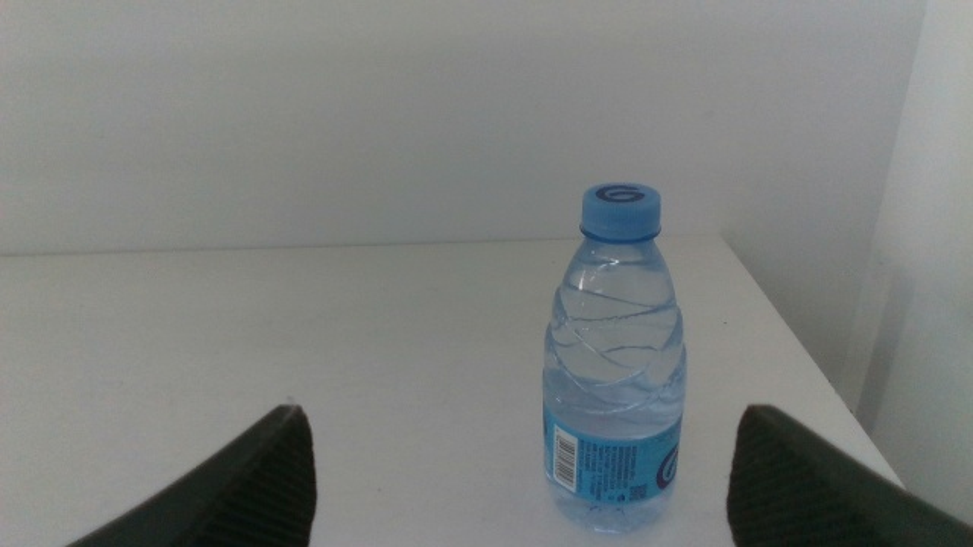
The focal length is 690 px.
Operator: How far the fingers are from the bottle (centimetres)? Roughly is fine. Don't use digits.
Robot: Sixteen centimetres.
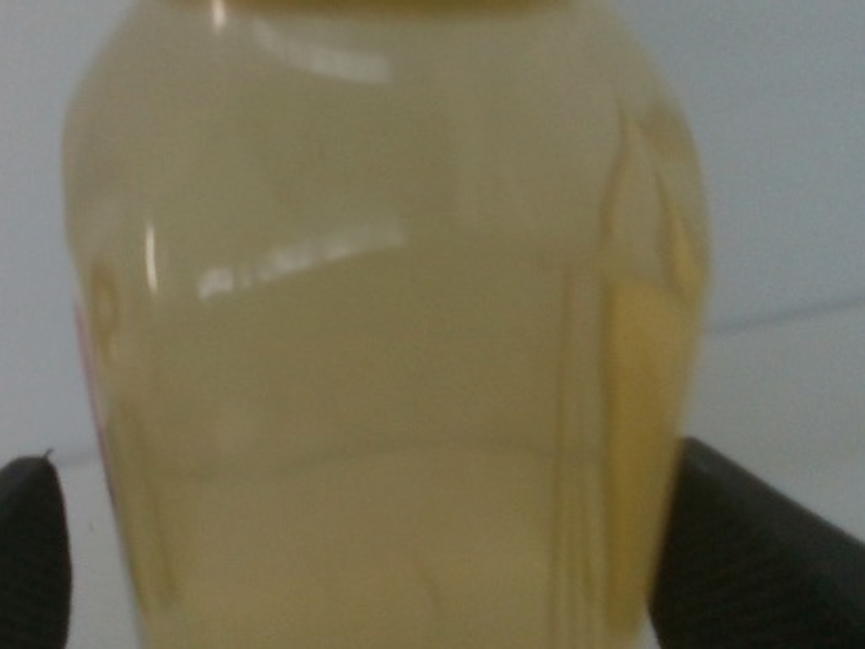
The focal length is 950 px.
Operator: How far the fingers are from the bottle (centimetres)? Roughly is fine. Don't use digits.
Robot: Seventeen centimetres.
